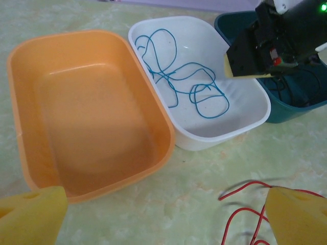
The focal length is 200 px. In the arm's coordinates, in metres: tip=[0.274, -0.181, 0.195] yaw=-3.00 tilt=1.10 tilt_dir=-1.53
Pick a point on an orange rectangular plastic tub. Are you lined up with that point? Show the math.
Orange rectangular plastic tub: at (20, 102)
Where the gripper would land if lowered vertically: (138, 225)
Gap right in the picture: about -0.155 m
Gap up in the picture: about 0.120 m
Picture right, in the arm's axes = (cos(yaw), sin(yaw)) = (cos(-3.00), sin(-3.00)) = (-0.990, -0.141)
Picture up, in the arm's axes = (-sin(yaw), cos(yaw)) = (0.141, -0.990)
Move = gap right * picture right + gap up * picture up = -0.155 * (-0.990, -0.141) + 0.120 * (0.141, -0.990) = (0.170, -0.097) m
Target = tip + move = (0.274, -0.181) + (0.170, -0.097) = (0.444, -0.278) m
Length of the move = sqrt(0.170^2 + (-0.097)^2) = 0.196 m
Lined up (within 0.02 m)? 0.196 >= 0.02, so no
